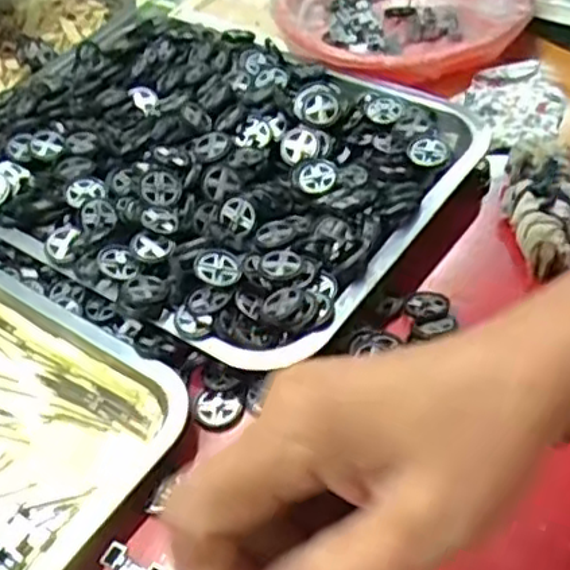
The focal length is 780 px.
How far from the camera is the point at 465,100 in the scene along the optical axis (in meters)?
0.59

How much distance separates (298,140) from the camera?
54.3cm

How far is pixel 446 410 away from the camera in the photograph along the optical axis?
0.751 ft

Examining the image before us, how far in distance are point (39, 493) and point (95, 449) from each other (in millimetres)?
37

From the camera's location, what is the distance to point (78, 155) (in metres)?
0.54

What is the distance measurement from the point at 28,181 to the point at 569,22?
0.44 m

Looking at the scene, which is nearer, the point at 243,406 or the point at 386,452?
the point at 386,452

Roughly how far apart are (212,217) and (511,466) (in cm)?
30.9

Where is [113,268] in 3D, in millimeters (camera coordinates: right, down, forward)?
(-104, -10, 473)

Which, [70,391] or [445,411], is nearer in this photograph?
[445,411]

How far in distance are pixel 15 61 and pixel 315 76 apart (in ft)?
0.87

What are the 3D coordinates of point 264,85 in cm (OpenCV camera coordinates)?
(-1.5, -14.4, 57.3)

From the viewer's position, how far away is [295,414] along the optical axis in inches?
9.01

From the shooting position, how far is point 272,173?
542 millimetres

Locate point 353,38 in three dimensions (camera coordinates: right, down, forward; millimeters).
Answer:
(54, -195, 633)

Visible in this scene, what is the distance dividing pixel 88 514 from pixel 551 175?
34.0cm

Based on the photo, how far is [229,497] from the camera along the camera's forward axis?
0.23 metres

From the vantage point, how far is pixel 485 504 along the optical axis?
0.22 meters

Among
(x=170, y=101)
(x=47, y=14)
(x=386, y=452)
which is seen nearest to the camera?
(x=386, y=452)

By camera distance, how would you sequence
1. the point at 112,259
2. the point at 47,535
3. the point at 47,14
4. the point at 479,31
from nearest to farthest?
the point at 47,535
the point at 112,259
the point at 479,31
the point at 47,14

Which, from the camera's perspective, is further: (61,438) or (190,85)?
(190,85)

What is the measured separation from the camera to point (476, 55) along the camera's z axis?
1.888ft

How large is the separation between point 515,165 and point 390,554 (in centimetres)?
34.8
